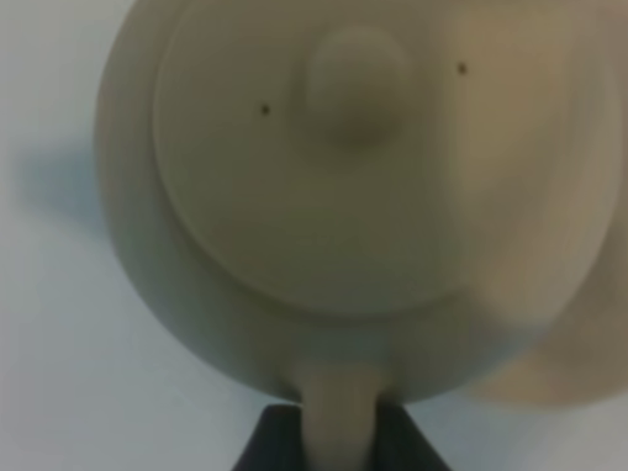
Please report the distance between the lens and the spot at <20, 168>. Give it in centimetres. 27.0 cm
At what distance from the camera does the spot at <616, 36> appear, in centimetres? 19.2 cm
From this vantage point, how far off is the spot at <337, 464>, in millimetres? 100 mm
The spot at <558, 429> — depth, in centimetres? 21.7 cm
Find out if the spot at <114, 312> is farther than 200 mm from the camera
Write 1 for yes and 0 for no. 1
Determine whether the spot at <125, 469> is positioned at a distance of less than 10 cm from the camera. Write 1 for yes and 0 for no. 0
